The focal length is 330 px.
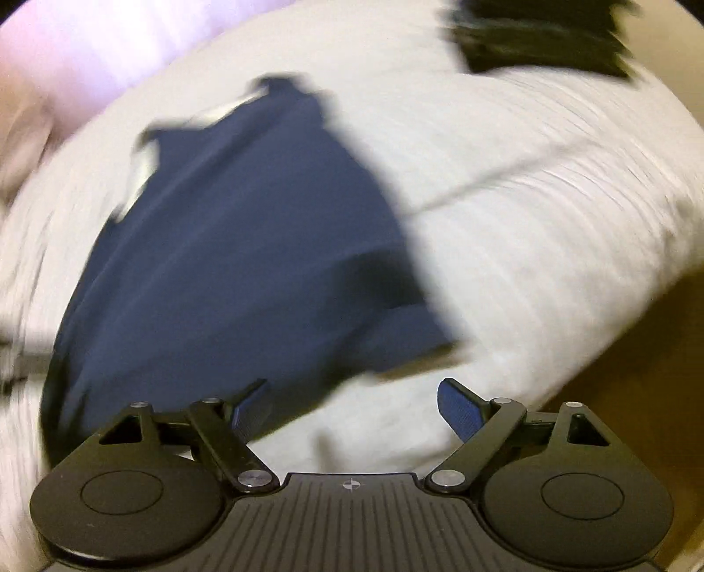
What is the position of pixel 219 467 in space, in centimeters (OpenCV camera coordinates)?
(-3.0, 3.6, 6.2)

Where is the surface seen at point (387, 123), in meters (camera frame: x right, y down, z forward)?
(0.040, -0.224, 0.353)

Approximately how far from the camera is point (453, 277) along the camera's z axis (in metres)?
0.24

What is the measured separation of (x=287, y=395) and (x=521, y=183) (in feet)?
0.92

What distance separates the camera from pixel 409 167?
30.7cm

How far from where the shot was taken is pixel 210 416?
0.08 m

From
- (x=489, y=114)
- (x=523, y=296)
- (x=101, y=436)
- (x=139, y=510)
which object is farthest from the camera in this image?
(x=489, y=114)

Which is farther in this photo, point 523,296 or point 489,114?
point 489,114

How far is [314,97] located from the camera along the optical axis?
16.62 inches

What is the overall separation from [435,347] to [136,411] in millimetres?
188

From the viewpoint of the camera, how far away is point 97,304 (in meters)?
0.30

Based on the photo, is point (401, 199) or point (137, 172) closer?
point (401, 199)

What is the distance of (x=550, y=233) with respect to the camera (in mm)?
238

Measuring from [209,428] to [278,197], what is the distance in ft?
0.92

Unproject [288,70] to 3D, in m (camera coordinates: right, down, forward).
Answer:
(-0.131, -0.469, 0.513)

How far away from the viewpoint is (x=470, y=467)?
6.2 cm

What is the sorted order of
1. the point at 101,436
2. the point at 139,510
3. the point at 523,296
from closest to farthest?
the point at 139,510
the point at 101,436
the point at 523,296

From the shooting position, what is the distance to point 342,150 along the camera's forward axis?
0.34 m

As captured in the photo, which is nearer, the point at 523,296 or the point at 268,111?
the point at 523,296

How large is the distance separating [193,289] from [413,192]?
22.6cm

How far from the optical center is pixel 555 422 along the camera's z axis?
77 mm

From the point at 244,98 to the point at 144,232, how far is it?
324mm
